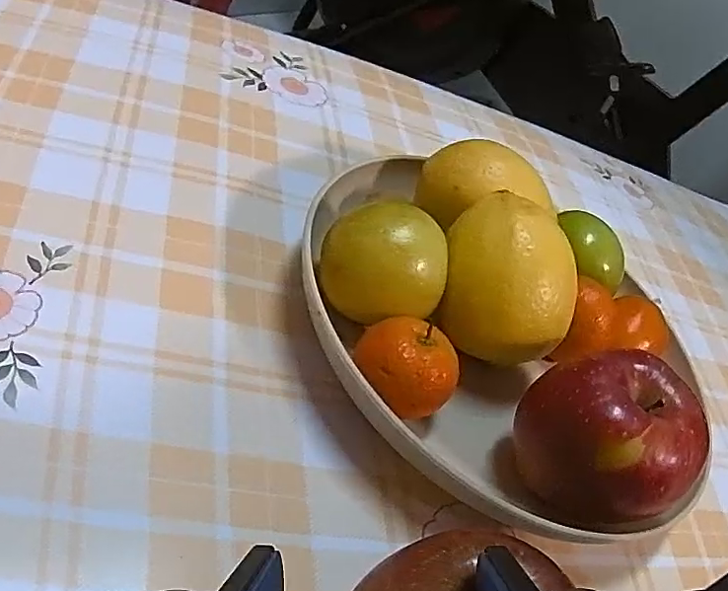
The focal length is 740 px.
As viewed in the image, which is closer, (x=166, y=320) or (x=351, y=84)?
(x=166, y=320)

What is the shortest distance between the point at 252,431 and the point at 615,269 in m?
0.192

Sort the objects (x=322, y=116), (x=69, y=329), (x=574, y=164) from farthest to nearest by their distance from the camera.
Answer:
(x=574, y=164)
(x=322, y=116)
(x=69, y=329)

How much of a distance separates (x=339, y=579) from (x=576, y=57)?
47.54 inches

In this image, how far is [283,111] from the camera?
1.223 feet

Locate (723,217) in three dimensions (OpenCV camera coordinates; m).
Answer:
(0.318, -0.077, 0.602)

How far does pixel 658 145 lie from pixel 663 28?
33.3cm

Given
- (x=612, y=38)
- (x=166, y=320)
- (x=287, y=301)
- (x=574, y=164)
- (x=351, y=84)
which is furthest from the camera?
(x=612, y=38)

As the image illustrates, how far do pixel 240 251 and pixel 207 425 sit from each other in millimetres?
84

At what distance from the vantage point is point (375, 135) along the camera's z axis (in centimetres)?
39.6

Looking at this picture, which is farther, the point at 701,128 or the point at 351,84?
the point at 701,128

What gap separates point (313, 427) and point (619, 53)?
3.331 ft

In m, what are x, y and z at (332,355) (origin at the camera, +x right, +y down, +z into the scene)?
(-0.010, 0.019, 0.232)

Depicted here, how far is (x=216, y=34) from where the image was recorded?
1.332 ft

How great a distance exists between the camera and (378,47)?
145.1 cm

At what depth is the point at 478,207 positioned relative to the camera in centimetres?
27.1

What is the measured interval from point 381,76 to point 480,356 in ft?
0.831

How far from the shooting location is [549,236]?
0.879 ft

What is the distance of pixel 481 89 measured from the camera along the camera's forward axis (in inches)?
59.25

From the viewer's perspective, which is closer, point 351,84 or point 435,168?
point 435,168

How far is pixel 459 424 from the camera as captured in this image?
0.264 metres

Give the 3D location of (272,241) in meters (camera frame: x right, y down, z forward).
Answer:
(-0.036, -0.022, 0.295)

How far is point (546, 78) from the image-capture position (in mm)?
1280
